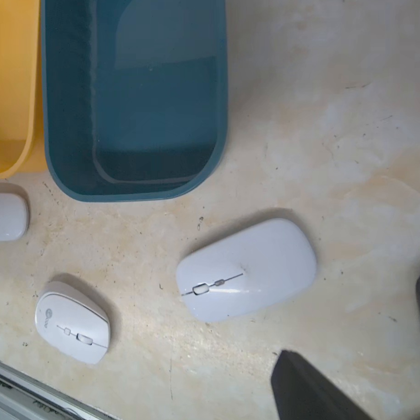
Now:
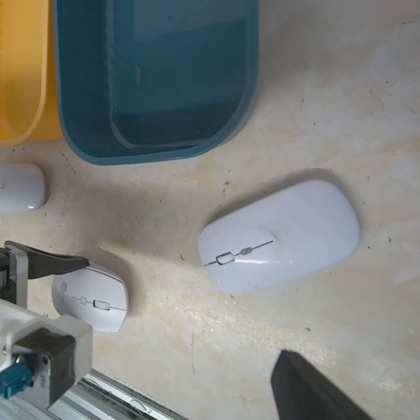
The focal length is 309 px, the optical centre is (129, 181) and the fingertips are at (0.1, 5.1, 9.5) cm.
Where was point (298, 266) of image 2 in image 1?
[265, 295]
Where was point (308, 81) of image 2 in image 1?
[270, 131]
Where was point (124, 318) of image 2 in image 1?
[106, 345]
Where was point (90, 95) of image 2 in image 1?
[75, 133]
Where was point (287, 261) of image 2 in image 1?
[256, 290]
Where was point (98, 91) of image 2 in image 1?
[82, 127]
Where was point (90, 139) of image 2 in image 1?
[75, 176]
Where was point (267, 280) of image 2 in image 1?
[238, 308]
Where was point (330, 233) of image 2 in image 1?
[292, 266]
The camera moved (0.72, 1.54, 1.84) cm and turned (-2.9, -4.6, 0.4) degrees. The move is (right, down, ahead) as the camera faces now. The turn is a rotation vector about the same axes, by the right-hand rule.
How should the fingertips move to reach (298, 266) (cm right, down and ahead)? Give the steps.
In image 1: (265, 295)
Lens distortion: small, but non-square pixels can throw off triangulation
Estimated depth ≈ 21.0 cm
Right of the camera ≈ 11.4 cm
Down from the camera ≈ 5.4 cm
From the fingertips = (right, down, depth) − fingertips = (11.4, 5.4, 21.0) − (0.1, 5.1, 9.5) = (11.3, 0.3, 11.5) cm
Between the fingers? no
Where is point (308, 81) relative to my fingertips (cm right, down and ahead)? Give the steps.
In image 1: (270, 131)
Lens distortion: small, but non-square pixels can throw off triangulation
Estimated depth ≈ 22.1 cm
Right of the camera ≈ 12.8 cm
Down from the camera ≈ -6.7 cm
From the fingertips = (right, down, depth) − fingertips = (12.8, -6.7, 22.1) − (0.1, 5.1, 9.5) = (12.7, -11.8, 12.6) cm
Between the fingers? no
